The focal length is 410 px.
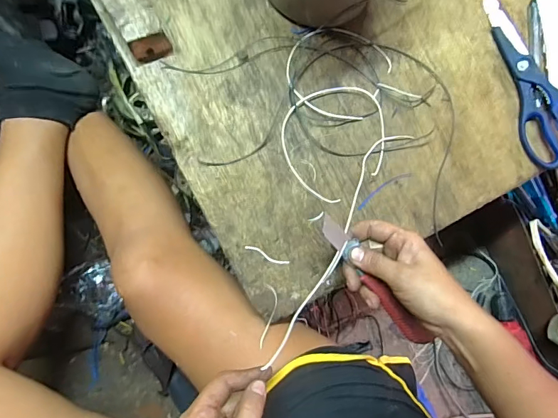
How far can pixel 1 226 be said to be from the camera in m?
0.48

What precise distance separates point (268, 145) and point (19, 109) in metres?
0.33

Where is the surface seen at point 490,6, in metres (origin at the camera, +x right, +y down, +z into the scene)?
(0.251, -0.241, 0.468)

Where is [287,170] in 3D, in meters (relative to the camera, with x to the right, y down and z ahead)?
(0.009, -0.041, 0.436)

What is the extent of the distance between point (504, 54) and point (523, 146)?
0.11 metres

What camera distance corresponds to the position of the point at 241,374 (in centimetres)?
35.9

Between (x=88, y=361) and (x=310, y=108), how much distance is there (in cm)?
56.5

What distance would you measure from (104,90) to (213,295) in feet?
1.51

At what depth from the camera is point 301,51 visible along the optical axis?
0.44 metres

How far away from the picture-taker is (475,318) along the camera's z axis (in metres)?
0.33

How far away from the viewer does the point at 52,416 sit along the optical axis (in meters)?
0.41

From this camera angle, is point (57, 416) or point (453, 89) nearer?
point (57, 416)

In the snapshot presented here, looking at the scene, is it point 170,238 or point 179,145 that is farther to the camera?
point 170,238

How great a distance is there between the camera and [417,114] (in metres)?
0.45

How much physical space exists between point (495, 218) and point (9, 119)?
747 mm

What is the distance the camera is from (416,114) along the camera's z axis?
0.45 metres

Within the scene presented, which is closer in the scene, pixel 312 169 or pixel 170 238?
pixel 312 169

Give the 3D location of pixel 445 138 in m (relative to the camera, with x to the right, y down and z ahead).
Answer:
(0.189, -0.081, 0.453)

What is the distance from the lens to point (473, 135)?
17.82 inches

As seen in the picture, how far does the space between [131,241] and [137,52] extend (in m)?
0.20

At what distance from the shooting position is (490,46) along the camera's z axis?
46.0cm
